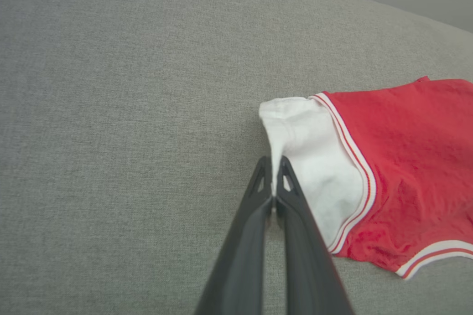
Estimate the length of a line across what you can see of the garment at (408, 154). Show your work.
True size ≈ 18.6 cm
Edge pixels: (399, 86), (425, 264)
Apparent size = sqrt((425 - 399)^2 + (264 - 86)^2) = 180 px
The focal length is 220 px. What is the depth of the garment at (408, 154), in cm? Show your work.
Depth = focal length * true size / apparent size = 220 * 18.6 / 180 = 22.7 cm
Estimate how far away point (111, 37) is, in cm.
20.7
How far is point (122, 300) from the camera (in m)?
0.144
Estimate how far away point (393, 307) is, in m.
0.188
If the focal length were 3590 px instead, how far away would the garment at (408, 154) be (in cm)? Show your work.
Depth = focal length * true size / apparent size = 3590 * 18.6 / 180 = 371.0 cm
